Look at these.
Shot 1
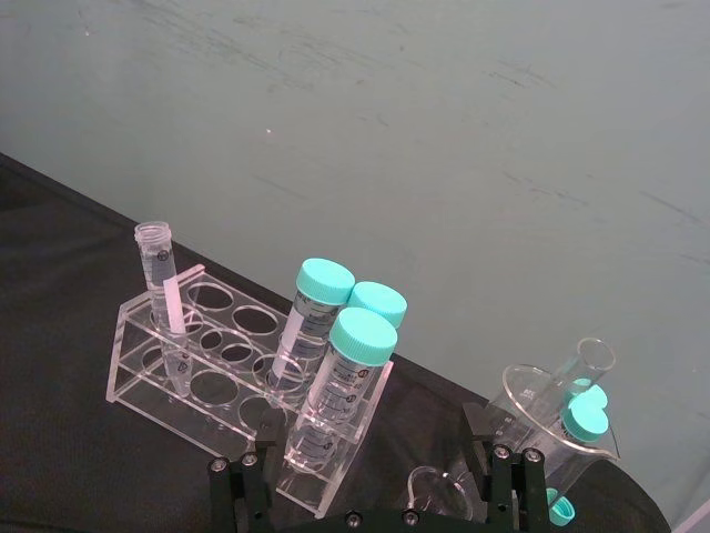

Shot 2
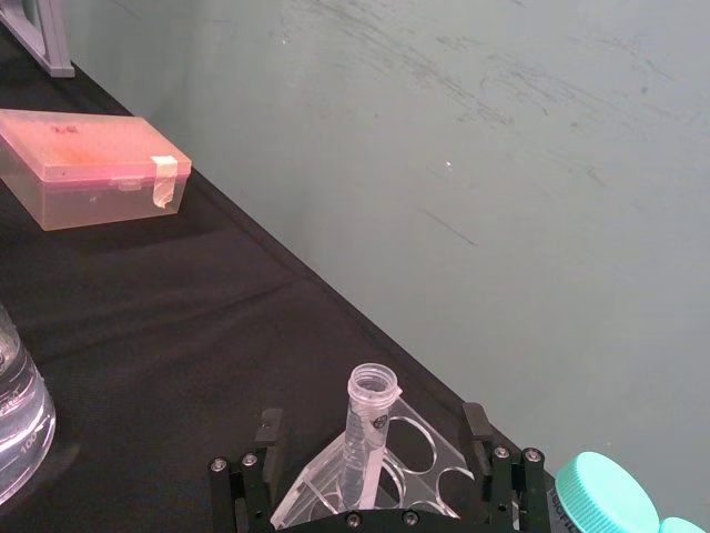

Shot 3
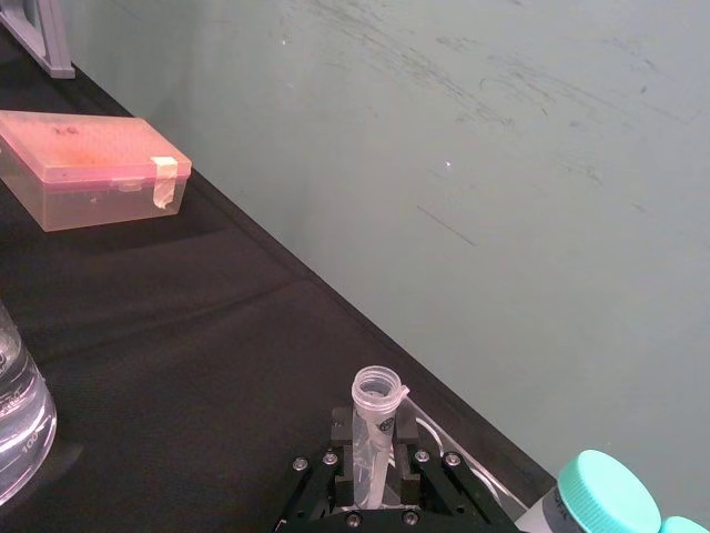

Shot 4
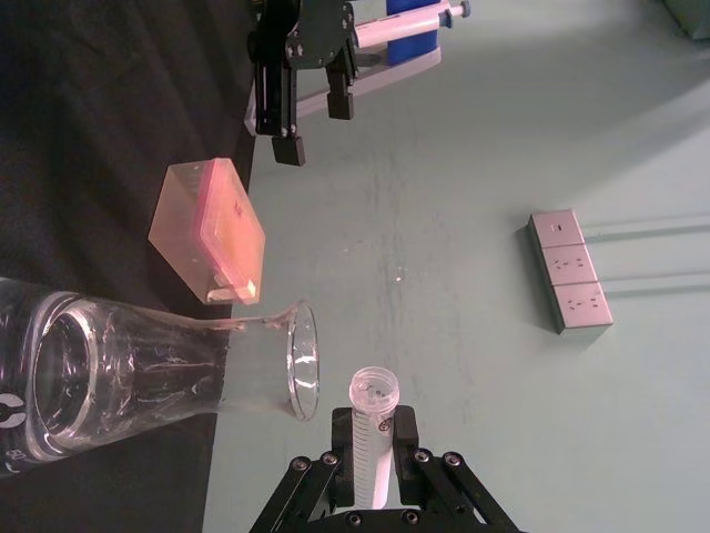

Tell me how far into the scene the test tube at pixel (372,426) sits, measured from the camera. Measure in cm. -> 15.2
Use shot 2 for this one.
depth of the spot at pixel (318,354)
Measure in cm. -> 33.7
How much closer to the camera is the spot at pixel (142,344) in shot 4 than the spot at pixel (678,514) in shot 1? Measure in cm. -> 62.0
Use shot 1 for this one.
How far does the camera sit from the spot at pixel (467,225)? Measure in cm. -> 71.0
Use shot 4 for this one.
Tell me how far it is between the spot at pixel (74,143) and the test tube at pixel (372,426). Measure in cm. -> 24.9
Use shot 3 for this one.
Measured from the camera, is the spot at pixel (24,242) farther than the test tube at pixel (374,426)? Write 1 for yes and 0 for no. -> 1
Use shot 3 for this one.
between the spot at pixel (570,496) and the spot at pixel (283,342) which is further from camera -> spot at pixel (283,342)
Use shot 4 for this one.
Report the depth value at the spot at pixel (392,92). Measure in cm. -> 113.9
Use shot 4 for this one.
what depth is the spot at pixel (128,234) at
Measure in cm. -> 31.1
